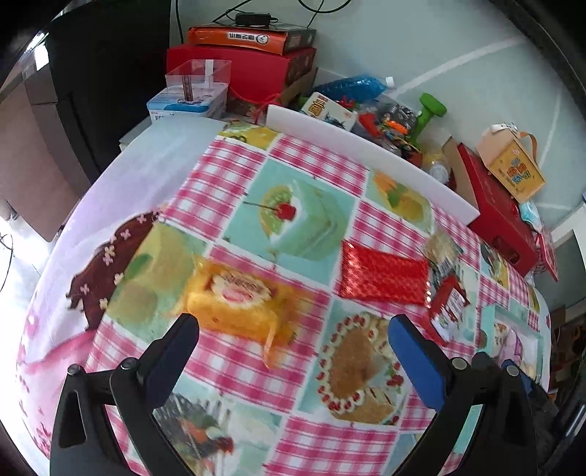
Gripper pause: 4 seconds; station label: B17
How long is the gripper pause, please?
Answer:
4 seconds
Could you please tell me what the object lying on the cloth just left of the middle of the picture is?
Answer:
It is a shiny yellow-orange packet.
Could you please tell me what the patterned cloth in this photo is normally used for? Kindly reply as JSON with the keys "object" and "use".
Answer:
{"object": "patterned cloth", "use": "covering and decorating a surface"}
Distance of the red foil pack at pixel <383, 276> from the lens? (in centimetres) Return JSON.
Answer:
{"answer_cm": 22.6}
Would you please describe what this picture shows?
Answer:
A dark gripper reaches over a pink checked, fruit-printed cloth with yellow and red packs on it, while boxes and other household items are crowded along the back.
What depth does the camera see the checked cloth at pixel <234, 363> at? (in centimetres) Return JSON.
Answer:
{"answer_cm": 17.1}
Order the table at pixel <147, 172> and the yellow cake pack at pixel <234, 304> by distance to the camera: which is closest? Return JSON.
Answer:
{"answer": "yellow cake pack"}
